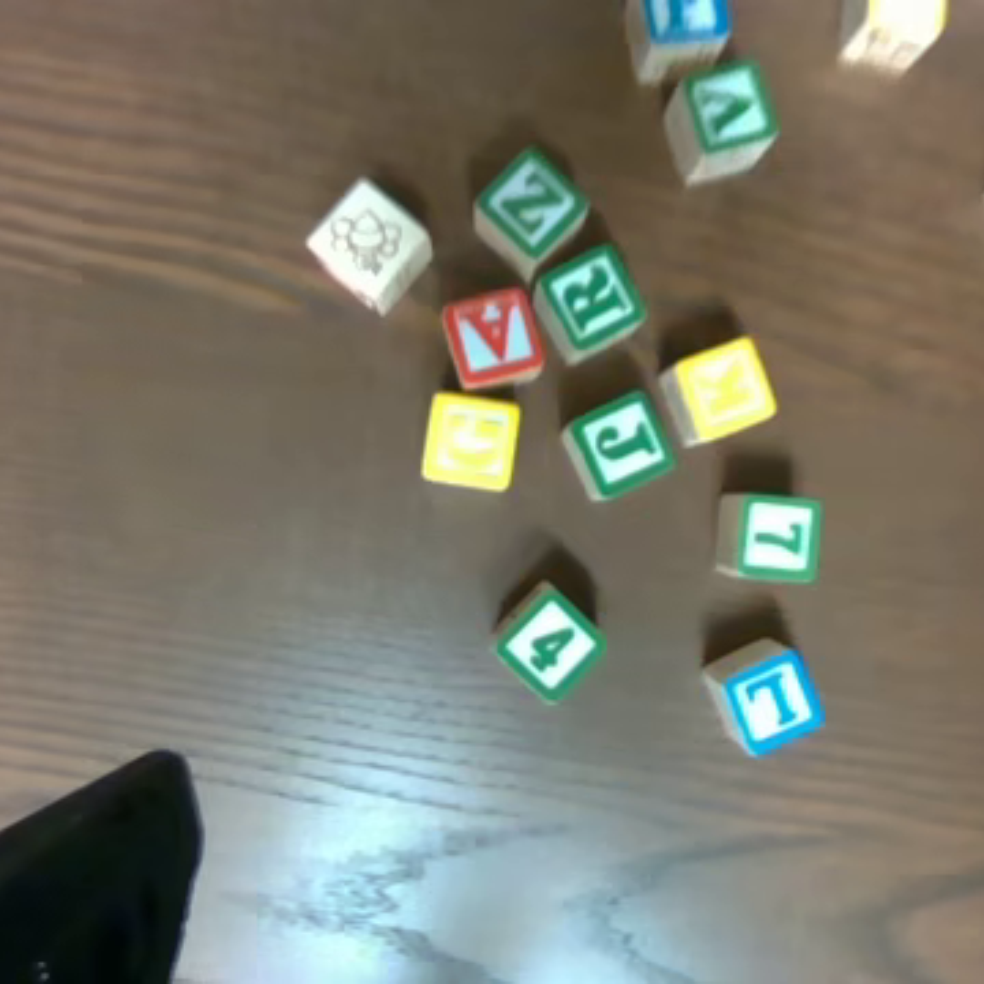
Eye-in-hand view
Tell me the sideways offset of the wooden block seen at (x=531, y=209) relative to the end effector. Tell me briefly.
Roughly 1.1 inches to the left.
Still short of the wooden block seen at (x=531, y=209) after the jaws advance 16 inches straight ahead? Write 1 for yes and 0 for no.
0
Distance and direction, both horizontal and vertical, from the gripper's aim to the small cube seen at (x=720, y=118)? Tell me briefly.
1.5 inches to the right and 2.1 inches up.
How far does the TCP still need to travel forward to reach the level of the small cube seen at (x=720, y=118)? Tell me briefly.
Something like 10.8 inches.
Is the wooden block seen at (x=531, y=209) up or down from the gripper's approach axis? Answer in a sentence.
It's up.
